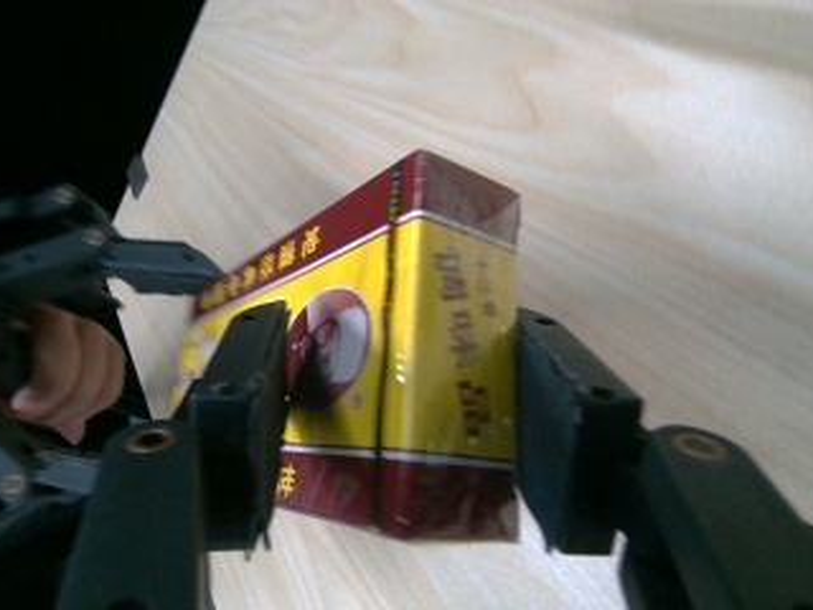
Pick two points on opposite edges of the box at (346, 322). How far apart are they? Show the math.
Actual size: about 5.8 cm
Opposite edges: (343, 521), (348, 193)
Apparent size = sqrt((348 - 343)^2 + (521 - 193)^2) = 328 px
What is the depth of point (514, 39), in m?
0.187
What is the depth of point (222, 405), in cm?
7.0
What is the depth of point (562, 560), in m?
0.139
